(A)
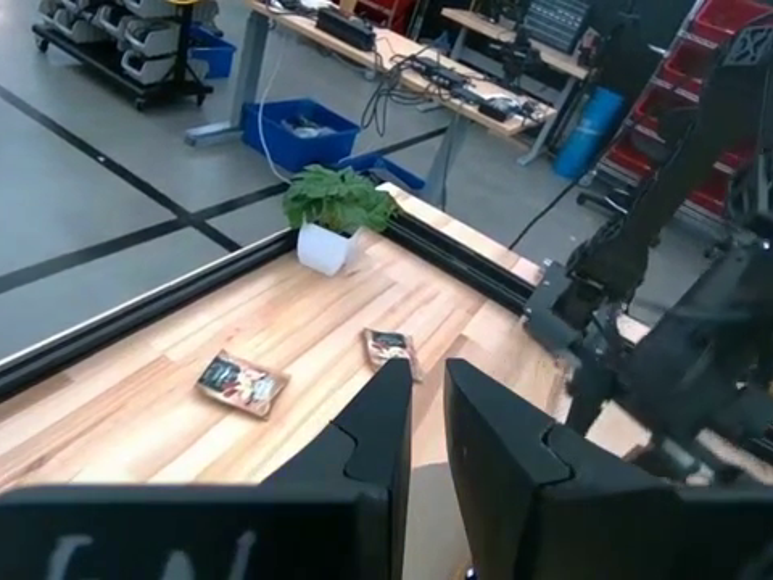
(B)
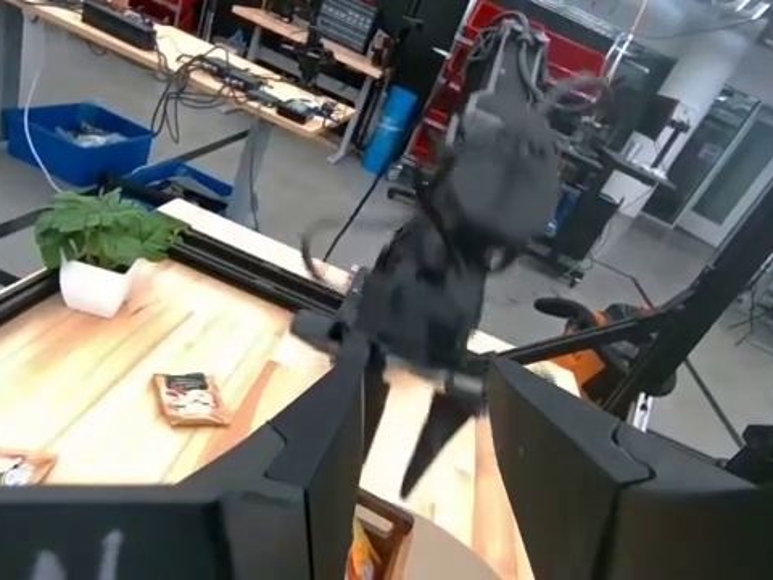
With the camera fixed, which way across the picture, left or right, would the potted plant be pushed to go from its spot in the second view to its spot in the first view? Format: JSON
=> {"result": "right"}
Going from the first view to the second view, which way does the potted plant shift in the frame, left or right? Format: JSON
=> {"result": "left"}
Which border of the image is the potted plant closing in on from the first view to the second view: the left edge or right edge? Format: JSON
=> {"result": "left edge"}
